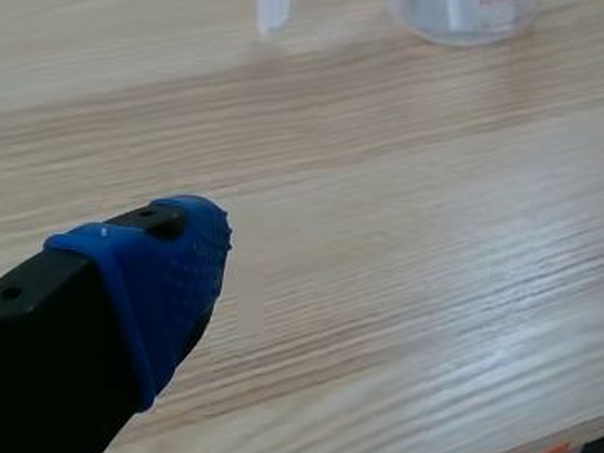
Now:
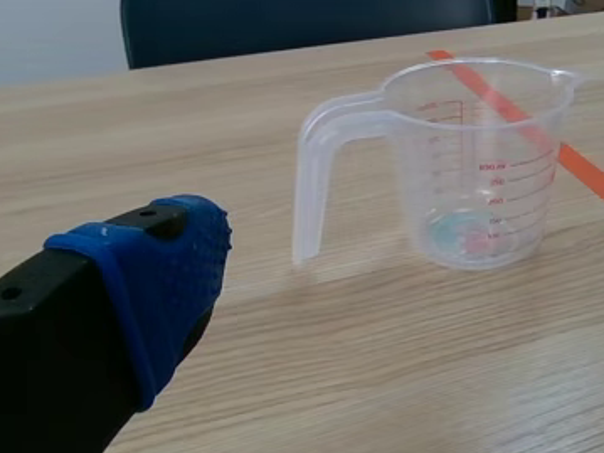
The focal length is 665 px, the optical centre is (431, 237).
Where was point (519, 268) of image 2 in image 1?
[511, 46]
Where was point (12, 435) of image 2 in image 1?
on the gripper
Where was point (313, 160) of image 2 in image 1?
out of view
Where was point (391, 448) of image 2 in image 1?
[365, 228]
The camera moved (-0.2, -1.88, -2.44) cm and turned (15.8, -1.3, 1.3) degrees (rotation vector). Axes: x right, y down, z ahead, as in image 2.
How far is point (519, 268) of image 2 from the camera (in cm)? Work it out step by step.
Same point in image 1: (511, 46)
Lens distortion: small
Without the rotation = (511, 46) rotated by (-15.8, 1.3, -1.3) degrees = (521, 232)
Parallax in y = 232 - 268 = -36 px
Pixels from centre = 232 - 237 = -5 px
Depth = (focal length · move down - pixels from centre · move ahead) / parallax = (665 · (-1.88) - (-5) · (-2.44)) / (-36) = (-1250.2 - 12.2) / (-36) = -1262.4 / (-36) = 35.1 cm
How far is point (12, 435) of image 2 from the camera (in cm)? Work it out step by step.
Same point in image 1: it moves with the camera, so can't triangulate
Depth ≈ 6.8 cm
